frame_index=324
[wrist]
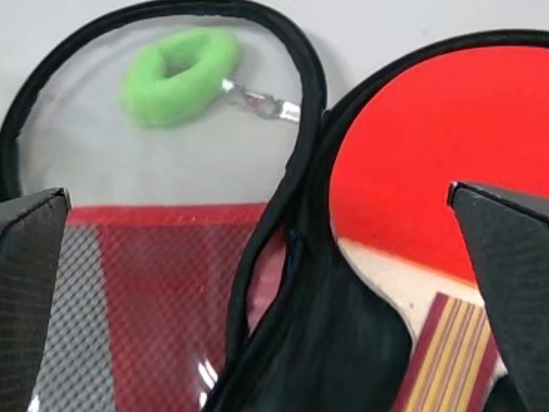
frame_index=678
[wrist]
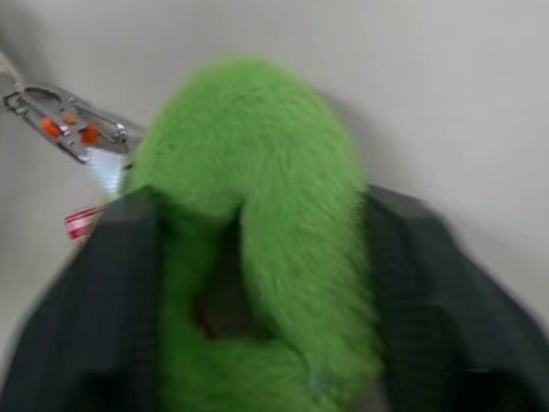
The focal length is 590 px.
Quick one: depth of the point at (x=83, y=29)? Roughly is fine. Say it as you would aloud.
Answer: Twelve centimetres
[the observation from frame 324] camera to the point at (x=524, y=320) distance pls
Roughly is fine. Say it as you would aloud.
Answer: Nine centimetres
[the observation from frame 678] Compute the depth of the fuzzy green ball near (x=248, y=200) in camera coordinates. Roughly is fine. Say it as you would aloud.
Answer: Nine centimetres
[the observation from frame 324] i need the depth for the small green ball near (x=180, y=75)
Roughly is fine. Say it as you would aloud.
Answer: Thirty-one centimetres
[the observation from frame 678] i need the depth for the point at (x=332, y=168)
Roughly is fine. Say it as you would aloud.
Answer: Nine centimetres
